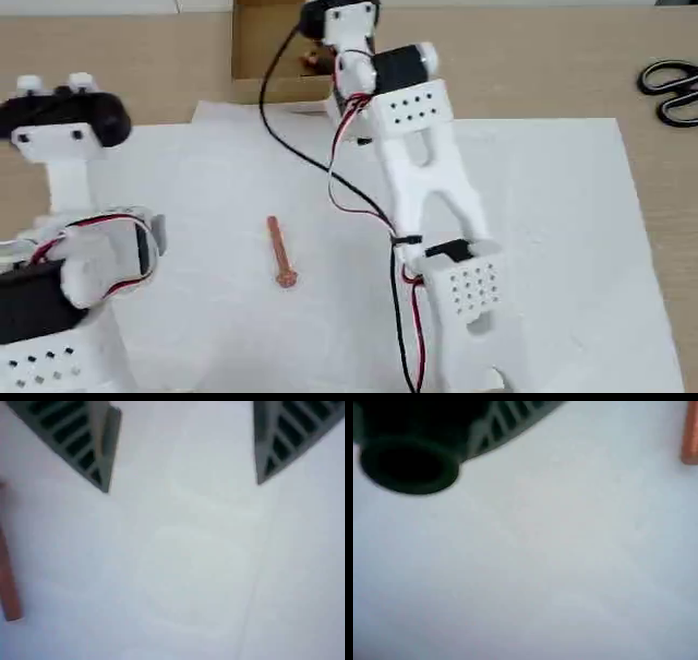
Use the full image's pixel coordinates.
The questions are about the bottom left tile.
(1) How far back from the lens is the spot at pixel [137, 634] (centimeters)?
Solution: It's about 27.3 centimetres away.
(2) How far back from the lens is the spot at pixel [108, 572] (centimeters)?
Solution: It's about 28.1 centimetres away.
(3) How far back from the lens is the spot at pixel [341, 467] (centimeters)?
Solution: It's about 26.5 centimetres away.
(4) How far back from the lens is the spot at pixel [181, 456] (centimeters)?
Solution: It's about 28.2 centimetres away.
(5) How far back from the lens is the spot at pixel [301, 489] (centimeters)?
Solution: It's about 26.8 centimetres away.
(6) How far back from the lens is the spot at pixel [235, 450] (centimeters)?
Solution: It's about 27.7 centimetres away.
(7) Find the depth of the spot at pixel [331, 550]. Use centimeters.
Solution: Roughly 26.0 centimetres from the viewpoint.
